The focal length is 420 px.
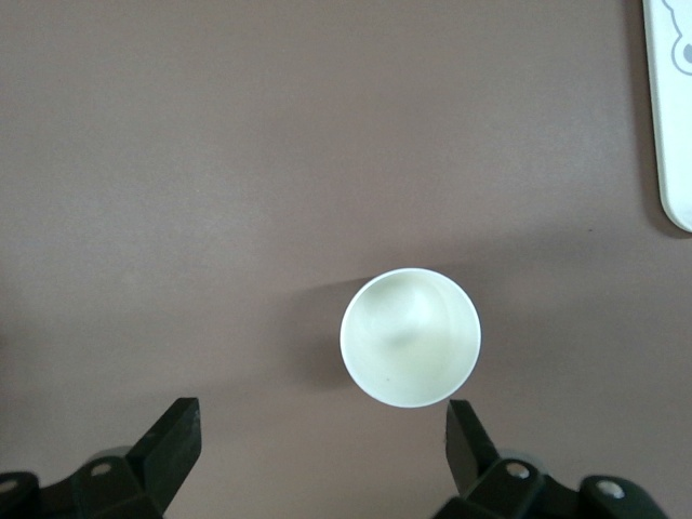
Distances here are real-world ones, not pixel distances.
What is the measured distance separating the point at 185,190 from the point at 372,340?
6.86 inches

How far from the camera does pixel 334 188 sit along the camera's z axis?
1.000ft

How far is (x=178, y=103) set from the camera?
298 millimetres

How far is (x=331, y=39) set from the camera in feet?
0.978

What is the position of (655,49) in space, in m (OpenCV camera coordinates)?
(0.222, -0.156, 0.302)

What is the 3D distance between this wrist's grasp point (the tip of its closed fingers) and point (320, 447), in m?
0.171

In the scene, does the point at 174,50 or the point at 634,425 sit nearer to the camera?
the point at 174,50

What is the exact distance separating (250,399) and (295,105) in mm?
218

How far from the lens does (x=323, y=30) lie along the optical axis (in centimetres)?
29.7

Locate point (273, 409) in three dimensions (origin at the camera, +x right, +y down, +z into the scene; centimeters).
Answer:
(-5.7, 10.9, 31.4)

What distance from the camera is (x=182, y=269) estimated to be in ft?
1.001

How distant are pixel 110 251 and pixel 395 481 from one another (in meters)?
0.274

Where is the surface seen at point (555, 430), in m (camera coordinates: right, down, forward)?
(0.159, 0.129, 0.321)

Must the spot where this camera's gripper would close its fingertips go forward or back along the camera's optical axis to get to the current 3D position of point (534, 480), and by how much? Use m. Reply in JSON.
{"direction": "back", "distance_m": 0.063}

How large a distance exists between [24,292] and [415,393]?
287 mm

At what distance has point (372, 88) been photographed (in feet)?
0.987

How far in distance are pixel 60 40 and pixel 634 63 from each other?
0.413 metres

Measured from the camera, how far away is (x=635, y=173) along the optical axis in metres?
0.310

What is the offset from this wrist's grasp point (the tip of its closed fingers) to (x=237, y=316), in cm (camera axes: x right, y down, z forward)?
(-7.2, -2.4, 14.4)

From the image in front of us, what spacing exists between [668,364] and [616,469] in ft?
0.299

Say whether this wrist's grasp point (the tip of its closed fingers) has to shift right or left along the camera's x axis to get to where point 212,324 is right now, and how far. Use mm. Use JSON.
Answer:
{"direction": "left", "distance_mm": 91}

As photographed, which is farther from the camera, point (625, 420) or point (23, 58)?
point (625, 420)

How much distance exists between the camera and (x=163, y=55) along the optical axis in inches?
11.62

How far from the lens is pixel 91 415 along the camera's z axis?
31.0 centimetres

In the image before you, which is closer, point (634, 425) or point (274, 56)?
point (274, 56)
